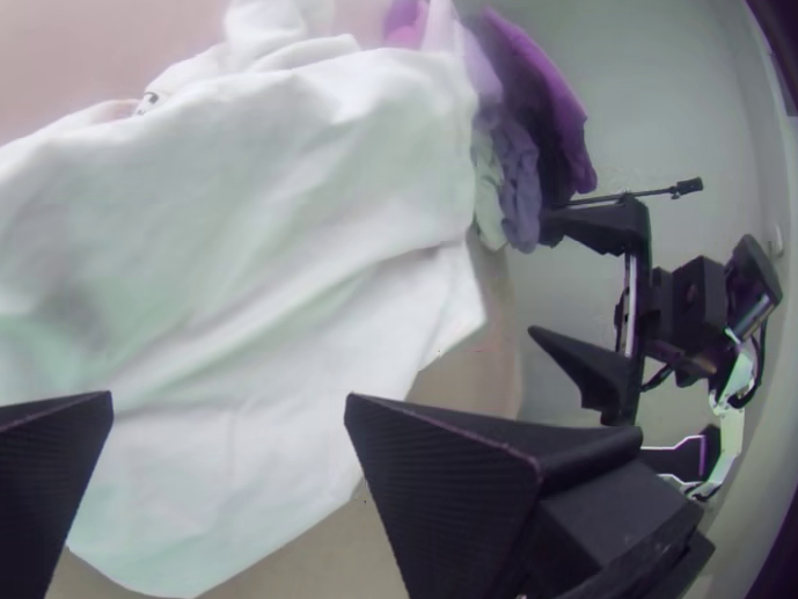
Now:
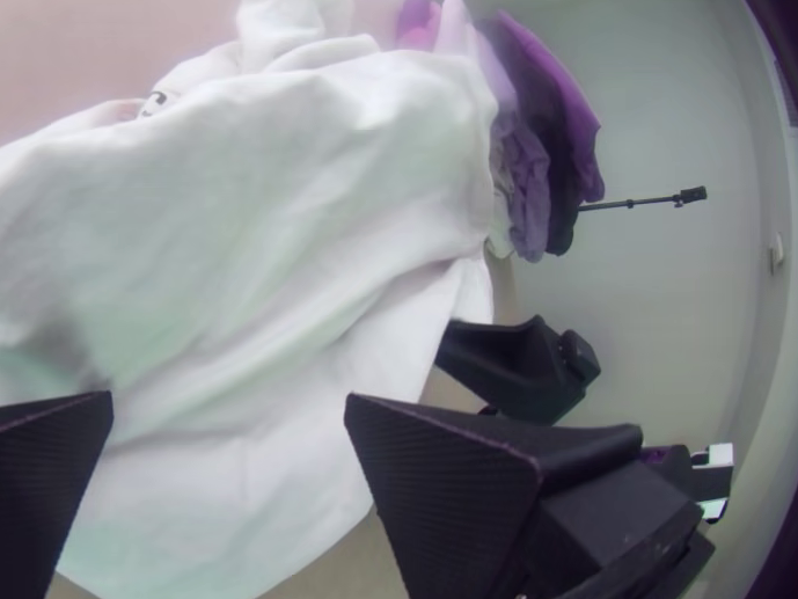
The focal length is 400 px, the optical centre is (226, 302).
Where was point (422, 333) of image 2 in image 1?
[410, 315]
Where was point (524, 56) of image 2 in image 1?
[510, 50]
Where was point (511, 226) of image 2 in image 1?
[503, 218]
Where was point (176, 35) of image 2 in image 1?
[168, 39]
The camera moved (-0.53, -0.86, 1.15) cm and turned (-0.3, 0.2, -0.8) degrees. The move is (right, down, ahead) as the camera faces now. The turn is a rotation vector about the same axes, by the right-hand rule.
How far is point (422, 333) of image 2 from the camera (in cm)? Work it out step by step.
Match in image 1: (410, 315)
Lens distortion: too large to triangulate
Depth by eye ≈ 15.8 cm
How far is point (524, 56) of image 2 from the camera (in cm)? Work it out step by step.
Match in image 1: (510, 50)
Lens distortion: too large to triangulate
Depth by eye ≈ 25.4 cm
